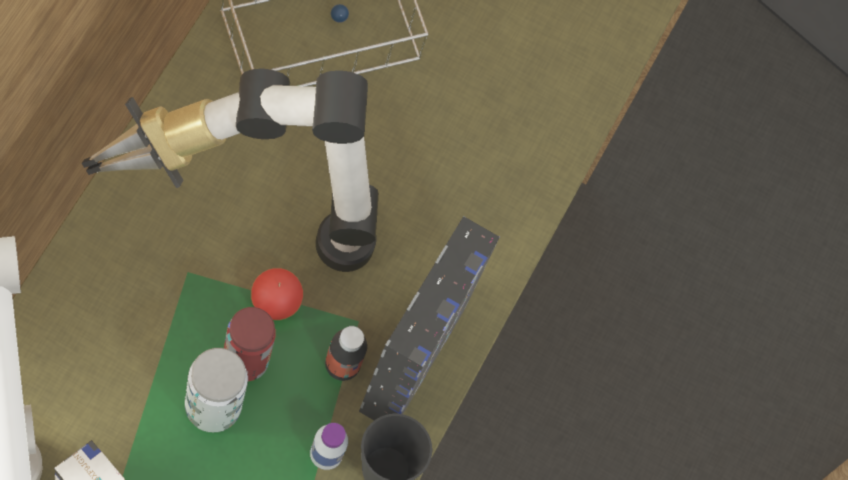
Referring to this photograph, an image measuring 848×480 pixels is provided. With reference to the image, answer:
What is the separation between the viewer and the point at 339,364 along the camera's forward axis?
108.34 inches

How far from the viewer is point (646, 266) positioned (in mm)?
3974

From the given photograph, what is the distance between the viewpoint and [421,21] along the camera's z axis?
9.622ft

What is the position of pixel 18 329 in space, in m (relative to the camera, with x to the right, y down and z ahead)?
(-0.531, 0.117, 2.771)

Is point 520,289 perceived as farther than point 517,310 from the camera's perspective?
No

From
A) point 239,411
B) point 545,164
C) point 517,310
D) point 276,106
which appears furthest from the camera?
point 517,310

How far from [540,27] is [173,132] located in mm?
681

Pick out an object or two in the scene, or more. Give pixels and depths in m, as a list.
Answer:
- ball (339, 13): 2.981 m
- box (429, 320): 2.559 m

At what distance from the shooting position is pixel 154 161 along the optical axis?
2.631 meters

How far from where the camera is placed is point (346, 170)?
8.489ft

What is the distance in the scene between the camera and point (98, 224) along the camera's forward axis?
2840 millimetres

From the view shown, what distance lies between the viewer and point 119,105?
3.524 m

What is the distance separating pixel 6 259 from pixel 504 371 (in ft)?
5.806

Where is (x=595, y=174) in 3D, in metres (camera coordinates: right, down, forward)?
(0.327, -0.125, 4.028)

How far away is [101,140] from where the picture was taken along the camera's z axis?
139.06 inches

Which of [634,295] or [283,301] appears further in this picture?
[634,295]

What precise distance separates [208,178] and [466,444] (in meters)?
1.079

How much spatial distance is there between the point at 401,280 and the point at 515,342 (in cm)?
103.4
